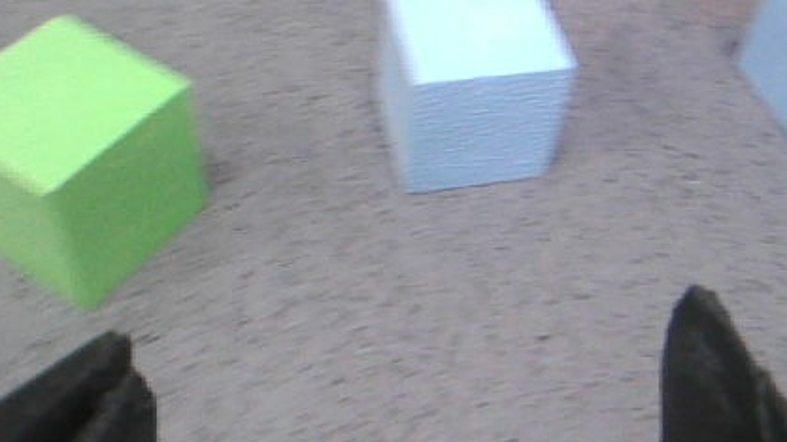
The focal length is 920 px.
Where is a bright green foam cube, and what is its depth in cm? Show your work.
Location: (61, 142)
Endpoints: (6, 47), (144, 262)
Span in the image = √((144 − 6)² + (262 − 47)²) = 255 px
Real span ≈ 8.5 cm
Depth = focal length × real span ÷ span in the image = 920 × 8.5 ÷ 255 = 30.7 cm
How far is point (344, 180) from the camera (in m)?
0.37
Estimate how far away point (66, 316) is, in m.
0.32
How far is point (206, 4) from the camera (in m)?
0.43
